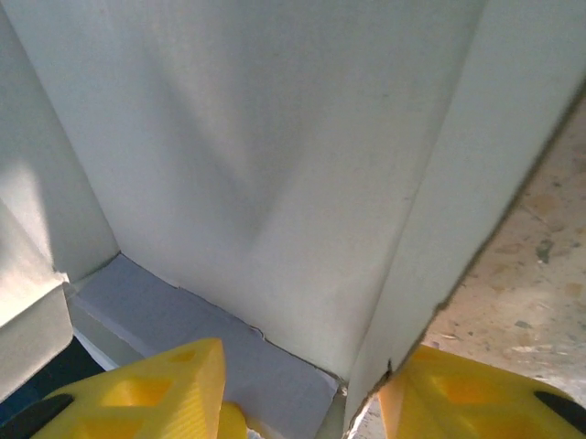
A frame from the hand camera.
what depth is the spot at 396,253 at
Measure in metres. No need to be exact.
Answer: Roughly 0.08 m.
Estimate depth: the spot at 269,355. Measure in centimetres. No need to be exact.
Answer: Roughly 14 cm.
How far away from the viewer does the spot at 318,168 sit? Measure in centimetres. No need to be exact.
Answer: Roughly 8 cm.
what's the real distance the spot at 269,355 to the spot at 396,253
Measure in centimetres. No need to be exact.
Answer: Roughly 9 cm.
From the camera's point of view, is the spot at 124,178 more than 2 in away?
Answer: Yes.
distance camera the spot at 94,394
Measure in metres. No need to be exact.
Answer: Roughly 0.06 m.
